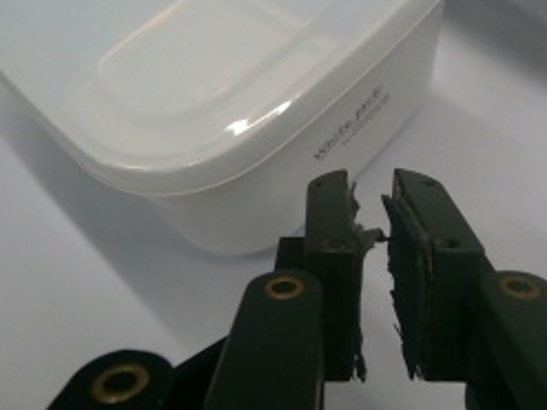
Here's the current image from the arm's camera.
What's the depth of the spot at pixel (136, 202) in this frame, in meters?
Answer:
I'd say 0.175 m.
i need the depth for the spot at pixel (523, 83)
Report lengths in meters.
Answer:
The depth is 0.162 m.
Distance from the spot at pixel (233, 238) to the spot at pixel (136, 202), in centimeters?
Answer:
It comes to 5.6 cm.
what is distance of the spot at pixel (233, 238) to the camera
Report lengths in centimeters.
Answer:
Somewhere near 13.5 cm.
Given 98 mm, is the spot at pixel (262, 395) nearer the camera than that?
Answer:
yes
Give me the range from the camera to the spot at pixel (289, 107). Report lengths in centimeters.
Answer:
Around 9.8 cm.
